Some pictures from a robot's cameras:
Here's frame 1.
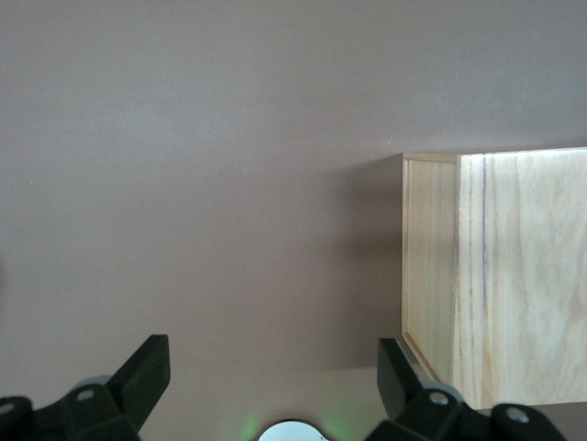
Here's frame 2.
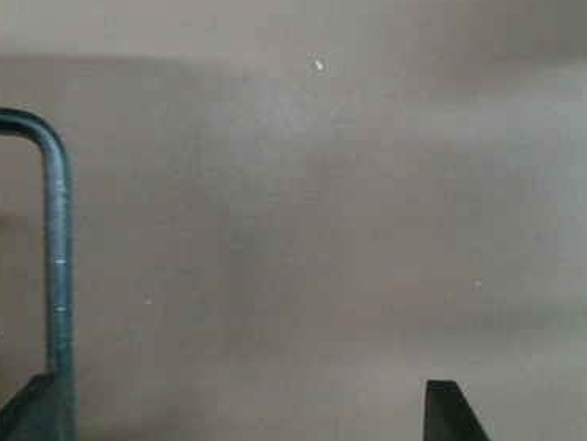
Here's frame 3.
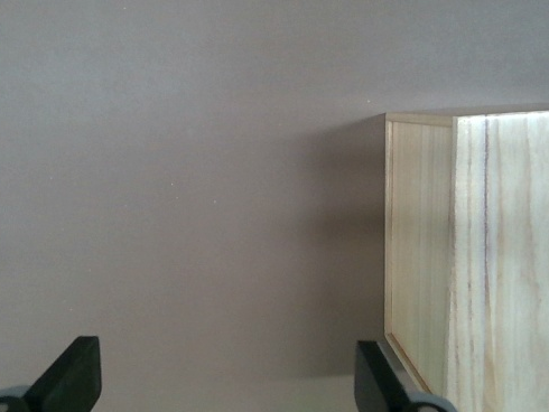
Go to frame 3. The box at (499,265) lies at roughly 44.7 centimetres from the camera.
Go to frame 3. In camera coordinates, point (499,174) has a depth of 43.0 centimetres.
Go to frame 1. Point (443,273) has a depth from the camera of 48.5 centimetres.
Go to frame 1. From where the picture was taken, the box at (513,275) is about 44.0 centimetres away.
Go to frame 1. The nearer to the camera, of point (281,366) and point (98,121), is point (98,121).
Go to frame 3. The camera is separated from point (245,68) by 59.7 centimetres.
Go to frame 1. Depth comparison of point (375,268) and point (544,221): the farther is point (375,268).
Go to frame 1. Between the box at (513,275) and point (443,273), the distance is 8.3 centimetres.
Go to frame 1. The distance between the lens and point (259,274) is 65.9 centimetres.
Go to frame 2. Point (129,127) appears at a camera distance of 33.7 centimetres.
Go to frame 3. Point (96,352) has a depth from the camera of 15.0 centimetres.
